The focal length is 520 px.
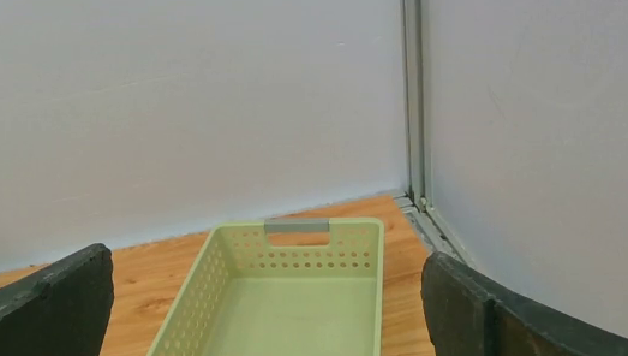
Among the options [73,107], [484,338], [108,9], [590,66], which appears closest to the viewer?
[484,338]

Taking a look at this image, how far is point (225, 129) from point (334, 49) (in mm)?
192

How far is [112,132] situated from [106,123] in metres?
0.016

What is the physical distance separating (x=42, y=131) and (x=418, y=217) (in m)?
0.556

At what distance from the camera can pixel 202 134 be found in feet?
2.435

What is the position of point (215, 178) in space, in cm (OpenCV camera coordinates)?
(-15.0, 0.1, 77.7)

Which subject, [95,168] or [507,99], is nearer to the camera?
[507,99]

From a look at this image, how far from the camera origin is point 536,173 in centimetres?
51.2

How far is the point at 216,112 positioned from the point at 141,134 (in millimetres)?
112

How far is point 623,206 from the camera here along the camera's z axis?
402mm

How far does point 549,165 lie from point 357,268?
0.250 metres

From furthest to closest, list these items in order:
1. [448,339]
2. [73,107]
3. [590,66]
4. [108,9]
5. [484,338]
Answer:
[73,107] → [108,9] → [590,66] → [448,339] → [484,338]

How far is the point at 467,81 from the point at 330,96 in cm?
21.0

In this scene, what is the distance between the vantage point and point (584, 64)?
419mm

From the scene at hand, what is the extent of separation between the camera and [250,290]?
2.100 feet

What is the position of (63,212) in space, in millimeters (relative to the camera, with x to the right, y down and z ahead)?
(-376, 51, 750)

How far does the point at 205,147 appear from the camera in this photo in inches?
29.66

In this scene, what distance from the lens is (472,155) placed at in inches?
25.39

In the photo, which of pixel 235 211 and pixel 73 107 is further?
pixel 235 211

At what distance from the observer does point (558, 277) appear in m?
0.505

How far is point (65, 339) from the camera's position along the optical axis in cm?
11.2

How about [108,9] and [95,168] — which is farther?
[95,168]

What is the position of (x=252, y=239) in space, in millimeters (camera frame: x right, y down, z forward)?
(-76, 77, 635)
